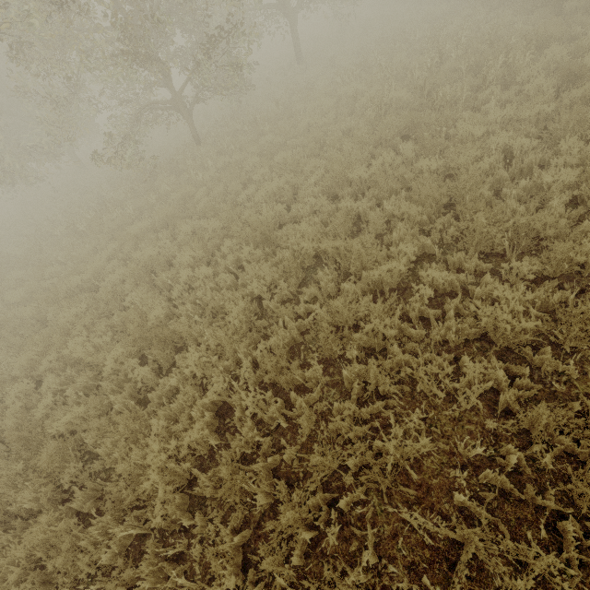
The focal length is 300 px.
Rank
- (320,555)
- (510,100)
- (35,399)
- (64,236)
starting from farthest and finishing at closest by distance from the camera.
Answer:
1. (64,236)
2. (510,100)
3. (35,399)
4. (320,555)

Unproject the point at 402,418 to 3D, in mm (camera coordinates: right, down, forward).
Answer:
(1288, 1487, 3537)

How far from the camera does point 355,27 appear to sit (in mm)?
19109

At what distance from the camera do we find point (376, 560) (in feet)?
9.14

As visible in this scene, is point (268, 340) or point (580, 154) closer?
point (268, 340)

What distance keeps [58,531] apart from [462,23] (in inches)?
710

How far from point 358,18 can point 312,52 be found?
456 cm

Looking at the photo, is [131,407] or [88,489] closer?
[88,489]

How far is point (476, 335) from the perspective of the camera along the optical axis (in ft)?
12.6

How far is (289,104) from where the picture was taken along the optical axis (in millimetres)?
12898

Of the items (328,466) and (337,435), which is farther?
(337,435)

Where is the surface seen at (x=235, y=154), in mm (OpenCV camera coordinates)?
(-2068, -4888, 10258)

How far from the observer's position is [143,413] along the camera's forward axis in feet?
15.6

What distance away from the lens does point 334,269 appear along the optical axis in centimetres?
548

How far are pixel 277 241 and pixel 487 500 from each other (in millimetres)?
5317

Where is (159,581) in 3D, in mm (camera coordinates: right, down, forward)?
(-1496, 3171, 3268)

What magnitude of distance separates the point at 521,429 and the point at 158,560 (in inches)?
170

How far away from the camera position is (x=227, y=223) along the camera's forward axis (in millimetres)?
8047

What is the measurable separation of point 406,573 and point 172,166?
13867 millimetres

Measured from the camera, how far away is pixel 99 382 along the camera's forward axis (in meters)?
5.57

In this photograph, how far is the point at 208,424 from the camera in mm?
4215

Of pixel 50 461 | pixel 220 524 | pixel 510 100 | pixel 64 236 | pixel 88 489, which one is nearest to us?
pixel 220 524
